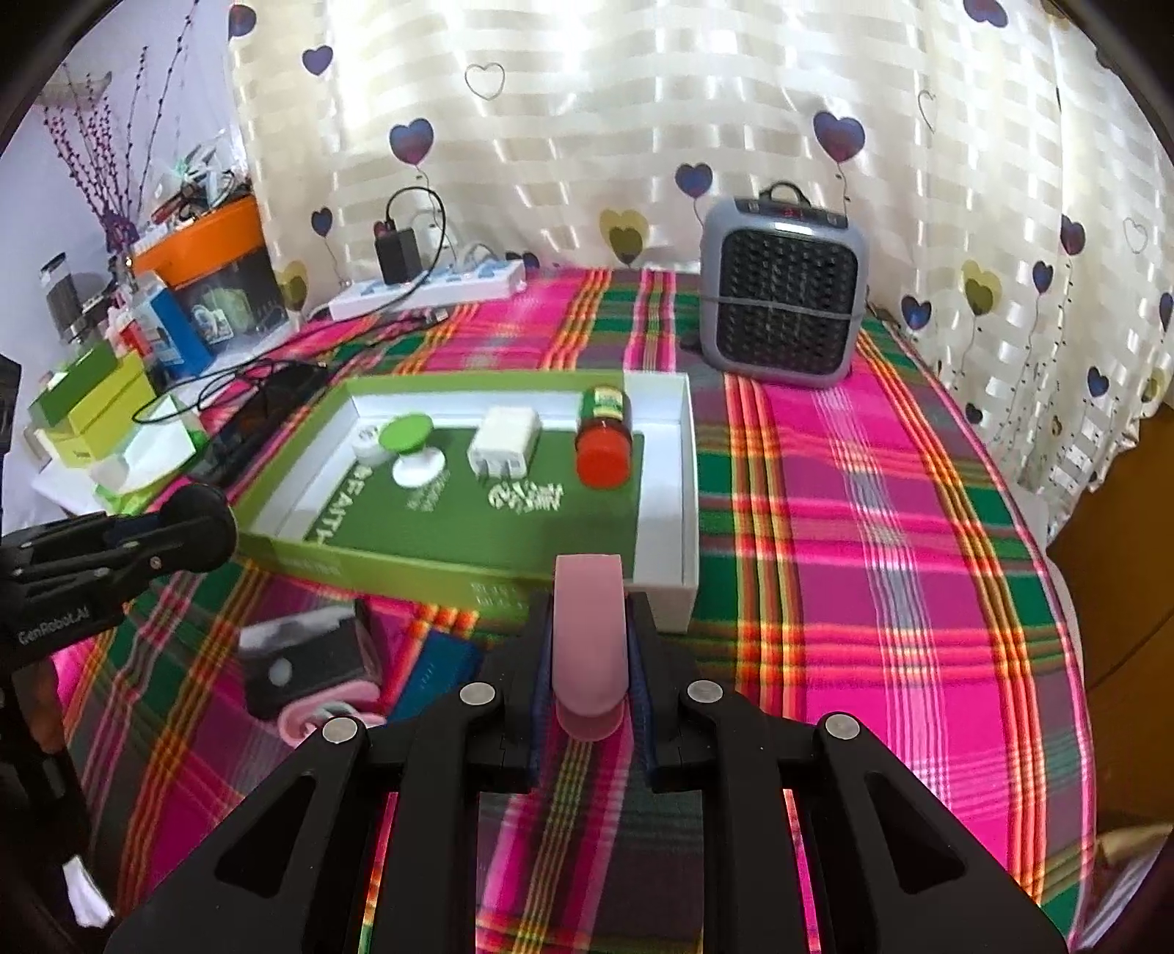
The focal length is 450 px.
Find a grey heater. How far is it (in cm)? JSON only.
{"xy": [782, 309], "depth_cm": 26.1}
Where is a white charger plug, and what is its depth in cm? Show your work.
Location: (505, 441)
Endpoints: (492, 478), (515, 407)
Span in pixels = √((515 - 492)² + (478 - 407)²) = 75 px
Real span ≈ 4.4 cm
Distance from the camera = focal length · real span / span in pixels = 450 · 4.4 / 75 = 26.4 cm
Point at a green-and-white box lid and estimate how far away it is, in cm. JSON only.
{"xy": [665, 470], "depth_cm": 24.6}
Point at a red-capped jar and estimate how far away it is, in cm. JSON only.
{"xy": [606, 441], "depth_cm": 22.4}
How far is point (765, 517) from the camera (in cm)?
21.7
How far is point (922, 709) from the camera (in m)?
0.134
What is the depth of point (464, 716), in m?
0.071
